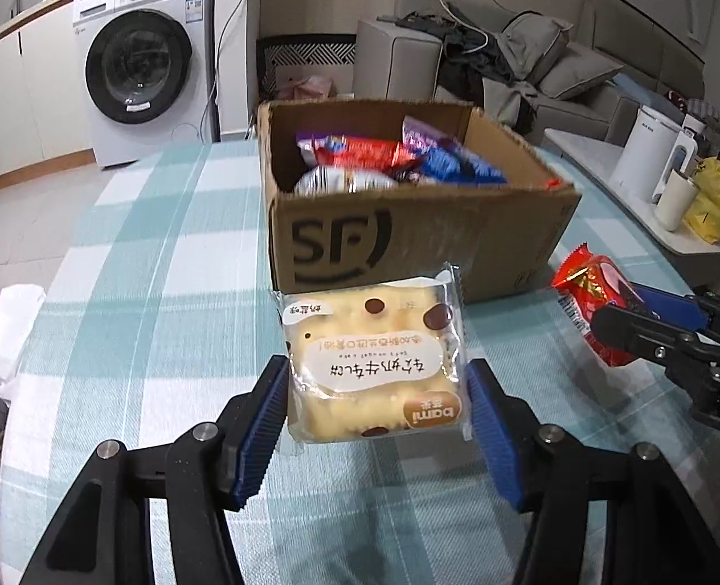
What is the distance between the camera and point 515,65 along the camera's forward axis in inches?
57.76

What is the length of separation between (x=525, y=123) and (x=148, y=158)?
1733mm

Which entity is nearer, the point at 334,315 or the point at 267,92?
the point at 334,315

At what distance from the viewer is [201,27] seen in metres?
1.18

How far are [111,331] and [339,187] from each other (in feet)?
0.81

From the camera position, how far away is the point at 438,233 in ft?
0.79

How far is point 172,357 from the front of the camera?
0.26 meters

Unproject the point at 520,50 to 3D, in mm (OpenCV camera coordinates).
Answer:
(890, -1347, 1468)

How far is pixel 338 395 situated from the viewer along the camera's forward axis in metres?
0.13

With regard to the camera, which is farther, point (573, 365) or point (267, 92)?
point (267, 92)

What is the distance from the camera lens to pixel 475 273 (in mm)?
284

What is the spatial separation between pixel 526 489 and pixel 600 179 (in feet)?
3.81

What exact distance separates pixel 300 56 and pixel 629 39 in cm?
277.9

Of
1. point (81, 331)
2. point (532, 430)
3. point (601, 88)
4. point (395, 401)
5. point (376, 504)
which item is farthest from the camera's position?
point (601, 88)

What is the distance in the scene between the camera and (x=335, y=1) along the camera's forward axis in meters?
1.62

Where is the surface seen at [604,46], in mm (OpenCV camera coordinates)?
(1964, -1978, 1783)

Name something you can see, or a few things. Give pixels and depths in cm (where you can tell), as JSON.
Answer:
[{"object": "washing machine", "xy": [143, 70], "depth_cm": 126.8}, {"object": "open cardboard box", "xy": [410, 234], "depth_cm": 23.6}, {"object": "sofa", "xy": [572, 117], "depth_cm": 151.9}, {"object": "white kettle", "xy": [643, 155], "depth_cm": 75.2}, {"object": "yellow bag", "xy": [711, 200]}, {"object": "red packet", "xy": [586, 297], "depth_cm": 17.8}]

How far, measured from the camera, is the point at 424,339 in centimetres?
13.8
